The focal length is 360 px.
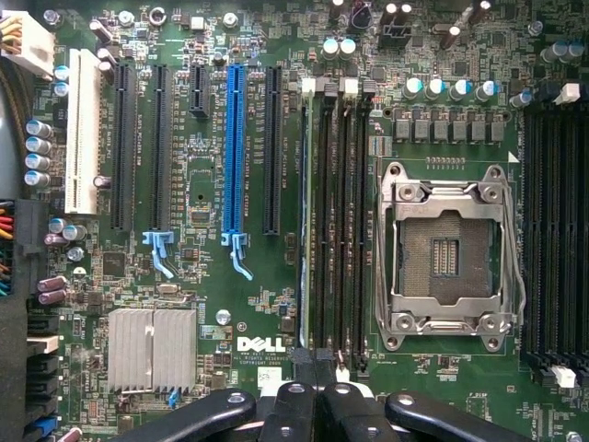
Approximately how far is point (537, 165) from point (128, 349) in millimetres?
243

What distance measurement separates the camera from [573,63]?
0.203 meters

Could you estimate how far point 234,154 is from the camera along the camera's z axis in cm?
19.4

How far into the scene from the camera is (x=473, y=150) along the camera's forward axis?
0.201 m

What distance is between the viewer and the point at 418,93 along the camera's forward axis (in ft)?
0.658

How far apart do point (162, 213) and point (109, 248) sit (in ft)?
0.125

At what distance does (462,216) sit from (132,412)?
211 millimetres

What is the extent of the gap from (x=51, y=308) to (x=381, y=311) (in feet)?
0.597

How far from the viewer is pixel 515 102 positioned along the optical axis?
7.84 inches

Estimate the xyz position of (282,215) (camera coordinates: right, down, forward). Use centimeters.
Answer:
(-0.6, -0.5, 20.1)

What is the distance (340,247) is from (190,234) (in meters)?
0.083

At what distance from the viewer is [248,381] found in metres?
0.199

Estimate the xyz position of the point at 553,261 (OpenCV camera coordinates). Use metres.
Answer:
(0.143, 0.020, 0.198)

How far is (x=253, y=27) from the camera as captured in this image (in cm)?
20.2

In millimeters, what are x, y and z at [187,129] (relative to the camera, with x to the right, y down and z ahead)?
(-59, -53, 201)

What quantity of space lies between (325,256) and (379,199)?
43 millimetres

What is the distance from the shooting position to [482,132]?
7.68 inches

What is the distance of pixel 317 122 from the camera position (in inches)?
7.87
